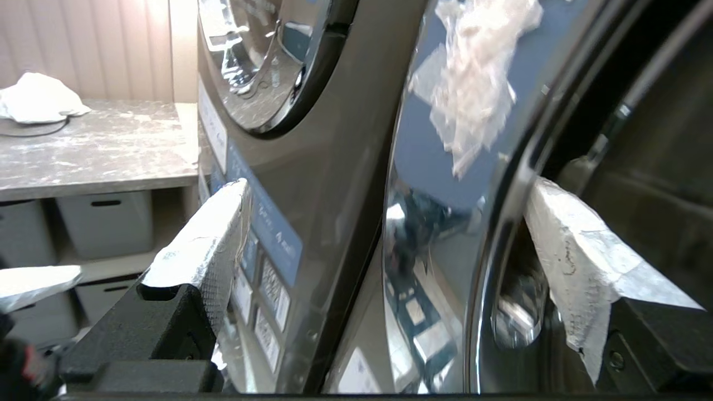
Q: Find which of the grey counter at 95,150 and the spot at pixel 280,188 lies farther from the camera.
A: grey counter at 95,150
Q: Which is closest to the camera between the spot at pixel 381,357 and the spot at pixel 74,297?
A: spot at pixel 381,357
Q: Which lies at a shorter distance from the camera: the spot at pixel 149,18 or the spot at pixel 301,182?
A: spot at pixel 301,182
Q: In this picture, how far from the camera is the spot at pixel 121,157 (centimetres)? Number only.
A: 102.1
